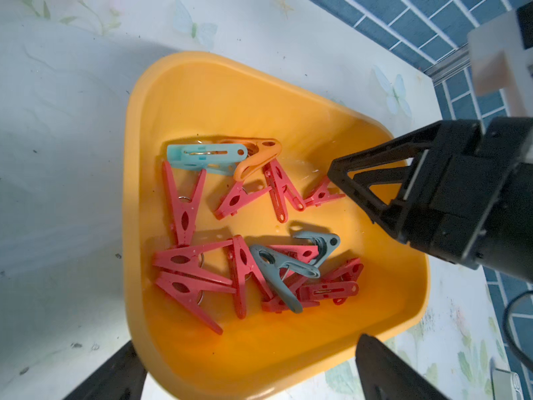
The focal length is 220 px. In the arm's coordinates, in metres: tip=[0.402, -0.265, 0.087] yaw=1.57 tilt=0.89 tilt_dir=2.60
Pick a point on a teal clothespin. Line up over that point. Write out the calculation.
Teal clothespin: pixel (215, 159)
Spot straight below the gripper: (201, 318)
Gap right in the picture: about 0.002 m
Gap up in the picture: about 0.104 m
Picture right, in the arm's axes = (cos(yaw), sin(yaw)) = (cos(1.57), sin(1.57)) = (0.001, 1.000)
Picture up, in the arm's axes = (-sin(yaw), cos(yaw)) = (-1.000, 0.001)
Move = gap right * picture right + gap up * picture up = 0.002 * (0.001, 1.000) + 0.104 * (-1.000, 0.001) = (-0.104, 0.002) m
Goal = tip + move = (0.402, -0.265) + (-0.104, 0.002) = (0.298, -0.263) m
Length of the move = sqrt((-0.104)^2 + 0.002^2) = 0.104 m
Lined up to begin with (within 0.02 m)? 0.104 >= 0.02, so no
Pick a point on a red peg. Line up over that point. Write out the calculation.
Red peg: pixel (182, 286)
Spot straight below the gripper: (201, 318)
Gap right in the picture: about -0.013 m
Gap up in the picture: about 0.019 m
Picture right, in the arm's axes = (cos(yaw), sin(yaw)) = (cos(1.57), sin(1.57)) = (0.001, 1.000)
Picture up, in the arm's axes = (-sin(yaw), cos(yaw)) = (-1.000, 0.001)
Move = gap right * picture right + gap up * picture up = -0.013 * (0.001, 1.000) + 0.019 * (-1.000, 0.001) = (-0.019, -0.013) m
Goal = tip + move = (0.402, -0.265) + (-0.019, -0.013) = (0.383, -0.278) m
Length of the move = sqrt((-0.019)^2 + (-0.013)^2) = 0.023 m
Lined up to begin with (within 0.02 m)? 0.023 >= 0.02, so no
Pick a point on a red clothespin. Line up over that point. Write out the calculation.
Red clothespin: pixel (184, 210)
Spot straight below the gripper: (201, 318)
Gap right in the picture: about -0.016 m
Gap up in the picture: about 0.066 m
Picture right, in the arm's axes = (cos(yaw), sin(yaw)) = (cos(1.57), sin(1.57)) = (0.001, 1.000)
Picture up, in the arm's axes = (-sin(yaw), cos(yaw)) = (-1.000, 0.001)
Move = gap right * picture right + gap up * picture up = -0.016 * (0.001, 1.000) + 0.066 * (-1.000, 0.001) = (-0.066, -0.016) m
Goal = tip + move = (0.402, -0.265) + (-0.066, -0.016) = (0.336, -0.281) m
Length of the move = sqrt((-0.066)^2 + (-0.016)^2) = 0.068 m
Lined up to begin with (within 0.02 m)? 0.068 >= 0.02, so no
